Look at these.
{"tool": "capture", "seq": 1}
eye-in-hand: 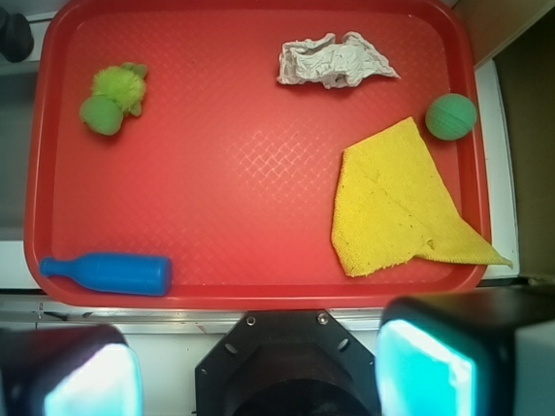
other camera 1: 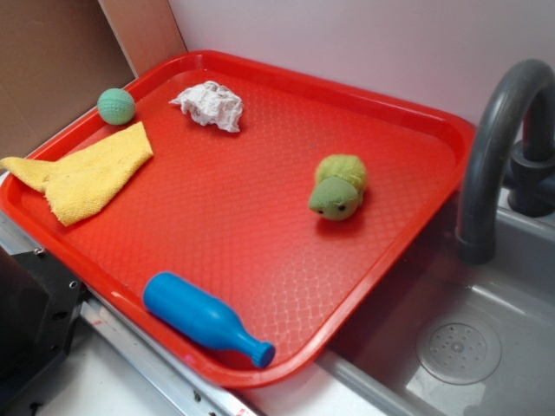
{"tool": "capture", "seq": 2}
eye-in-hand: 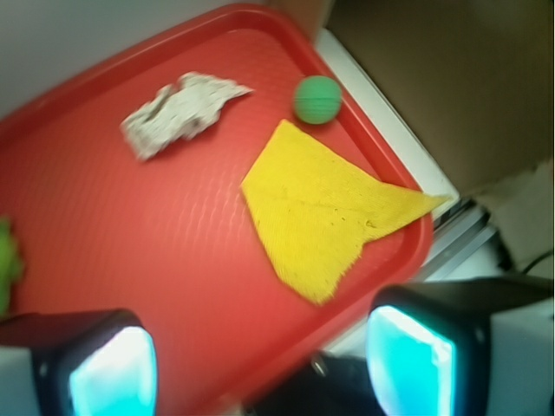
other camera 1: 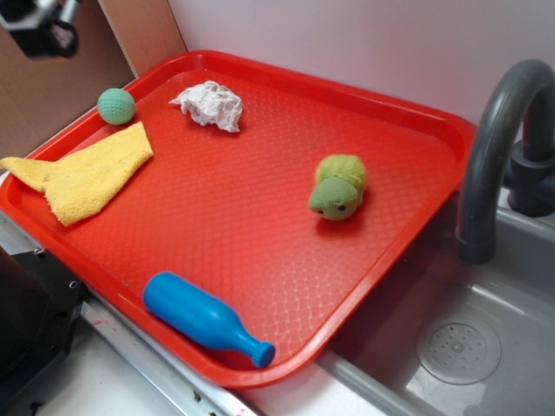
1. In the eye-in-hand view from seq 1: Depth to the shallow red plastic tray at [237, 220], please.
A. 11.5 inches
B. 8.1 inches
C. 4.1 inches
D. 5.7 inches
A
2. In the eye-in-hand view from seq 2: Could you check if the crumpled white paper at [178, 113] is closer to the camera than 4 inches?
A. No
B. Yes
A
